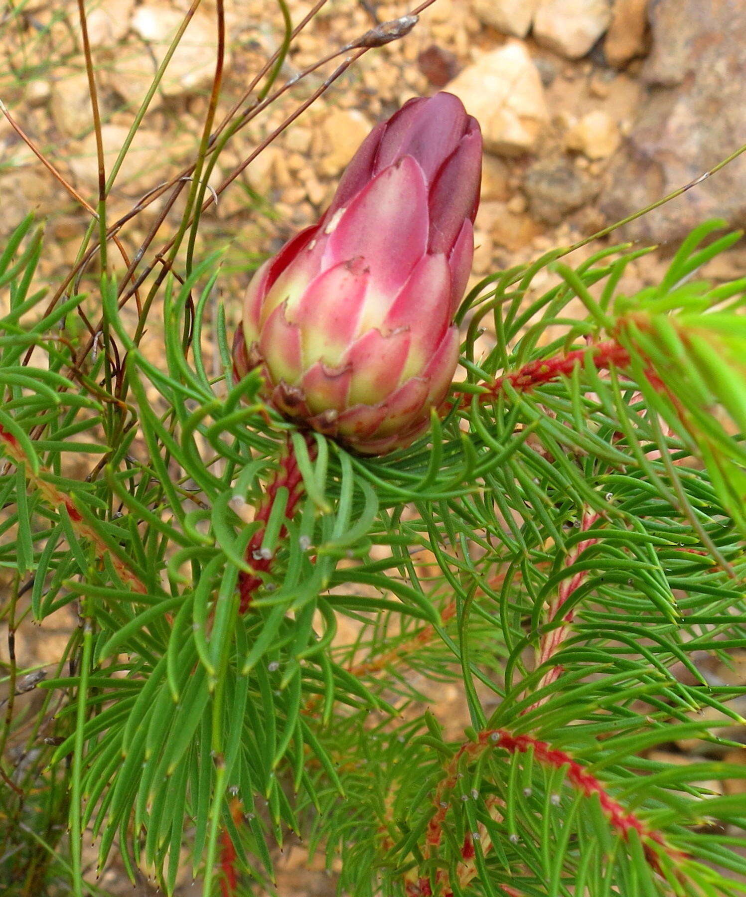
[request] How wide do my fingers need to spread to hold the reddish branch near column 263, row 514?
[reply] 6 millimeters.
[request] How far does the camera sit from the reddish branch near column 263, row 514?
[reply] 204 millimeters.
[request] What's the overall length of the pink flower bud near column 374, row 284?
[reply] 59 millimeters.
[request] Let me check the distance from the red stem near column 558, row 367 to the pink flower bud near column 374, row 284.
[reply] 39 millimeters.
